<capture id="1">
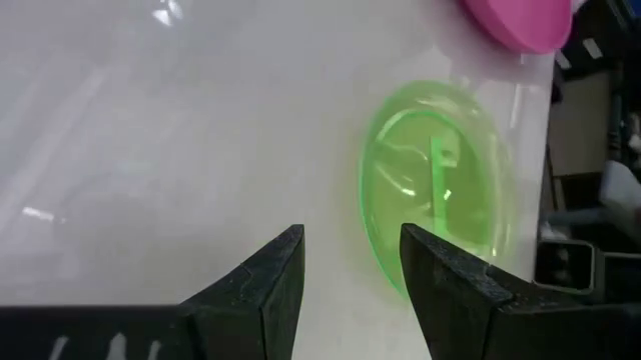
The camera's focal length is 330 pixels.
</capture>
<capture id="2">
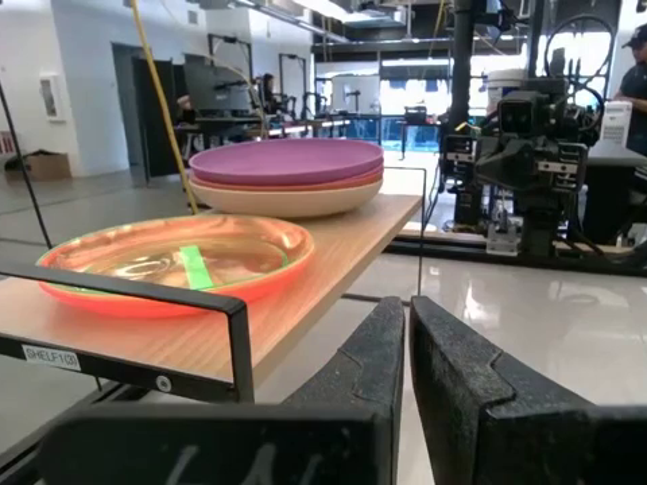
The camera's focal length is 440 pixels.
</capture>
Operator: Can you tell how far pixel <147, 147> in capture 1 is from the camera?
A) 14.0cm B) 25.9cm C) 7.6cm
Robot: A
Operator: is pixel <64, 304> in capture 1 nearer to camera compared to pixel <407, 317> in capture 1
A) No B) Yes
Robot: B
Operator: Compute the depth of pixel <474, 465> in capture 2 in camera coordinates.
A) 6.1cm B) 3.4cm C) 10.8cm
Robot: A
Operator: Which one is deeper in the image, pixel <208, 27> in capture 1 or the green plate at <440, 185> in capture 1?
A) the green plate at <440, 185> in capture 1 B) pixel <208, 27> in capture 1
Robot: A
